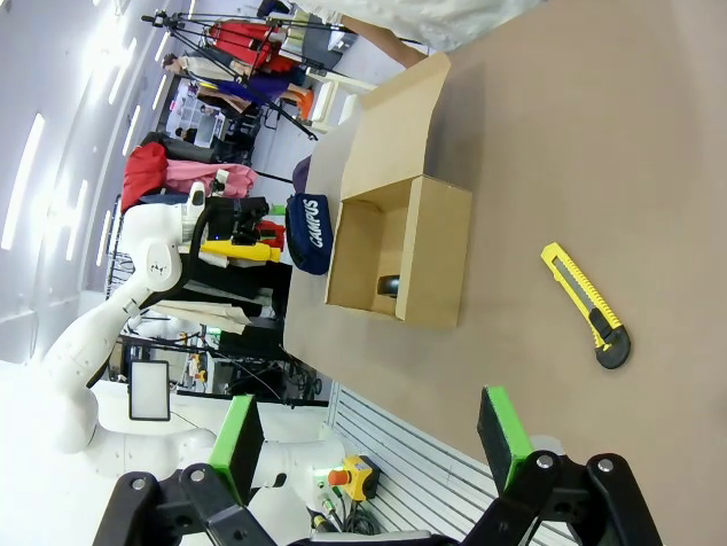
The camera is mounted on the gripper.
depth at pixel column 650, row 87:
0.306 metres
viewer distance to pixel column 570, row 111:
0.400 metres
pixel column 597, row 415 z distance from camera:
0.323 metres
